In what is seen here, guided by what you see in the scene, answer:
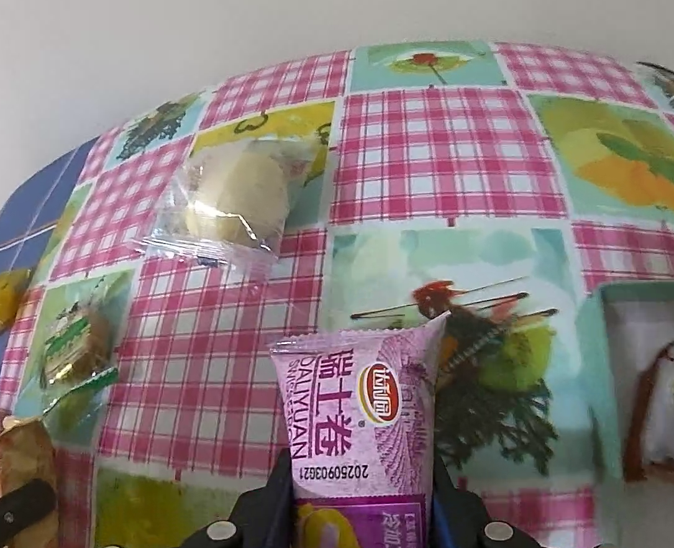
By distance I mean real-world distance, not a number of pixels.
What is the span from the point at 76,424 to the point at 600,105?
40.3 centimetres

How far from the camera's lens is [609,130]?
19.4 centimetres

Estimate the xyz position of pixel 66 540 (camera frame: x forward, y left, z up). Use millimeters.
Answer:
(137, 162, -139)

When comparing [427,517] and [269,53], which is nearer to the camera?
[427,517]

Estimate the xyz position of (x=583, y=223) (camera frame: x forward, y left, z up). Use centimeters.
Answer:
(16.4, -12.3, 3.2)

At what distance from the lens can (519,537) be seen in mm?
59

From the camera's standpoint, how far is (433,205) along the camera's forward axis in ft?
0.620

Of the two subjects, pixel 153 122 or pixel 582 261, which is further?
pixel 153 122

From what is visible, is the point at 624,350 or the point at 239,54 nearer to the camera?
the point at 624,350

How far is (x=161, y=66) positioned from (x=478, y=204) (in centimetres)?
35.3

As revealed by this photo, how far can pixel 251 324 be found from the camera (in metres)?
0.179

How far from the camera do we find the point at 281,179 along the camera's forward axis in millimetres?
188

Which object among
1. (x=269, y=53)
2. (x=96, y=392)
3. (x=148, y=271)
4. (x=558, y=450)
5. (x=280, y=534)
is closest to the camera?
(x=280, y=534)

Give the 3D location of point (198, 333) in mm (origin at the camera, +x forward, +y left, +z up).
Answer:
(185, 71, -28)

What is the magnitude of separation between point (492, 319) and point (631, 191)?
124mm

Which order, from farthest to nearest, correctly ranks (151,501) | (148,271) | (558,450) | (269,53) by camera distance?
(269,53) > (148,271) > (151,501) > (558,450)

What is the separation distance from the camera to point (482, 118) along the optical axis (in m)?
0.218

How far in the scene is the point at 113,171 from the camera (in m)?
0.316

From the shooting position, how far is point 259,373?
16.5 centimetres

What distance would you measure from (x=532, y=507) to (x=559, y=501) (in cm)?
1.1

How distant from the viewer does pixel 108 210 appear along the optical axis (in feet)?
0.912

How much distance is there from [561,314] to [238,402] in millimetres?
149

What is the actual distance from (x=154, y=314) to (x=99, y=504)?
11.2 cm
